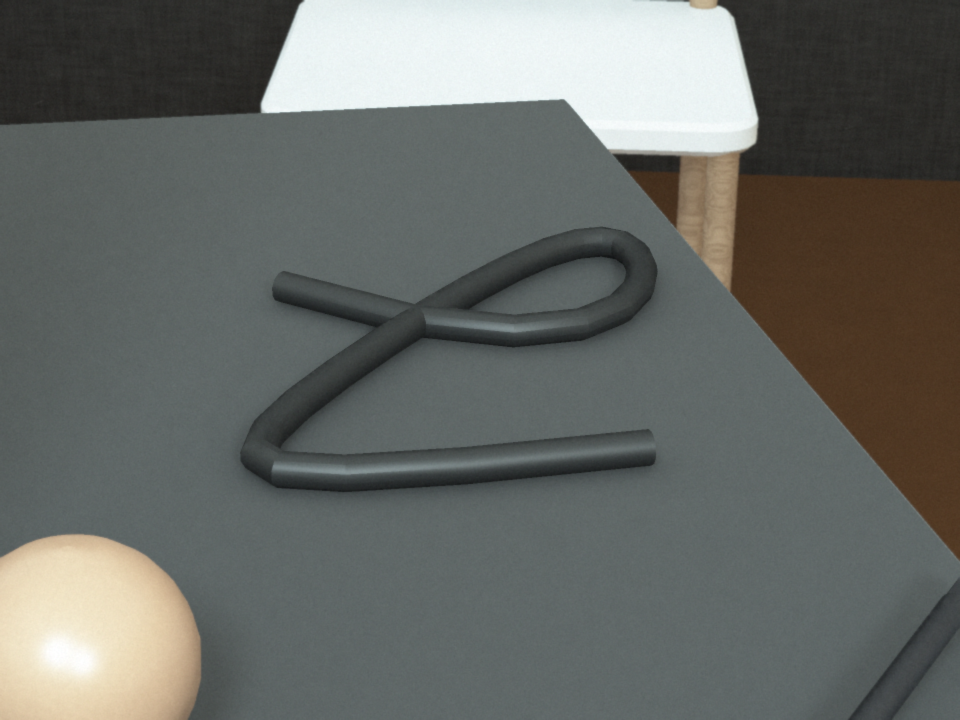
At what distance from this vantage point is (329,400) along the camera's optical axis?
0.45 m

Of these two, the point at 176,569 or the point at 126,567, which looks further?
the point at 176,569

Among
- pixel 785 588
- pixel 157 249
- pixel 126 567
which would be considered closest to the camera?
pixel 126 567

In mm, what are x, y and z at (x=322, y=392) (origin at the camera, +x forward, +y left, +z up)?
(443, 29, -6)

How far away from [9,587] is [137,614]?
0.056 ft

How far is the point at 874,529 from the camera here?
0.41m

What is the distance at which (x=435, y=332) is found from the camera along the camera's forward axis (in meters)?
0.47

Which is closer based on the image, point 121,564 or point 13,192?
point 121,564

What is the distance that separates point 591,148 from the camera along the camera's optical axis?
59.1cm

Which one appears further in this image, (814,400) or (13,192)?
(13,192)

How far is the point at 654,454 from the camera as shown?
0.42 meters

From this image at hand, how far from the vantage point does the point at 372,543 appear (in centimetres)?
39.9

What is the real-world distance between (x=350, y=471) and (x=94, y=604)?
0.10 m

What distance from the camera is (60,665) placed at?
31.1 cm

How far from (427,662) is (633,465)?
75 mm

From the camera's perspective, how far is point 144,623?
31.6 centimetres

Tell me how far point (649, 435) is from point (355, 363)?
0.06m

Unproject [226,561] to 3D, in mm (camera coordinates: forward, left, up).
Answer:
(392, 41, -33)

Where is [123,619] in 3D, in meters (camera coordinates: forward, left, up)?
(0.315, 0.046, -0.034)

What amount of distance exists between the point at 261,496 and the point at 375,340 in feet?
0.19

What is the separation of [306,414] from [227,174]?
0.472ft

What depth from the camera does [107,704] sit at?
1.024 feet

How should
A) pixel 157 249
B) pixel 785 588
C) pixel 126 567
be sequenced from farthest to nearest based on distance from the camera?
pixel 157 249, pixel 785 588, pixel 126 567
